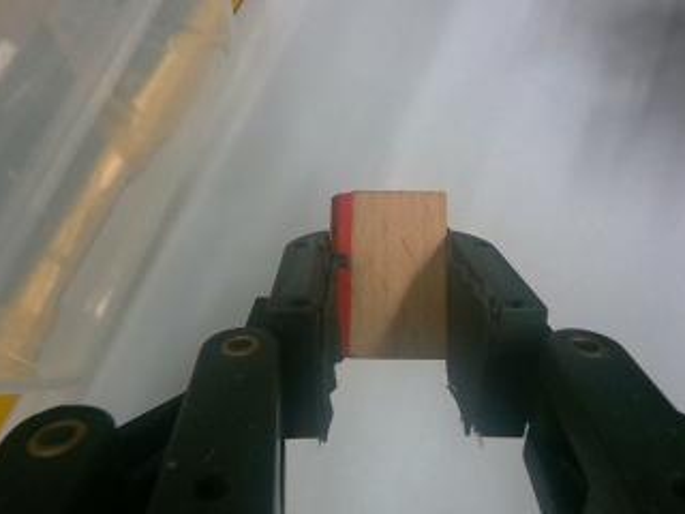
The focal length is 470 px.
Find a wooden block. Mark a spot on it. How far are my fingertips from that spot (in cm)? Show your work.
Where the fingertips would meet: pixel (382, 288), depth ≈ 11.4 cm
Wooden block: pixel (397, 324), depth ≈ 8.7 cm
Ahead = object depth - fingertip depth = 8.7 - 11.4 = -2.7 cm
Right of the fingertips ≈ 0.1 cm
Down from the fingertips ≈ 0.5 cm
Straight-line distance = √(ahead² + right² + down²) = √((-2.7)² + 0.1² + 0.5²) = 2.7 cm
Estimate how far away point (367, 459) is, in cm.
22.8
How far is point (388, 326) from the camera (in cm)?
8.7
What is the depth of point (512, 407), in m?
0.073
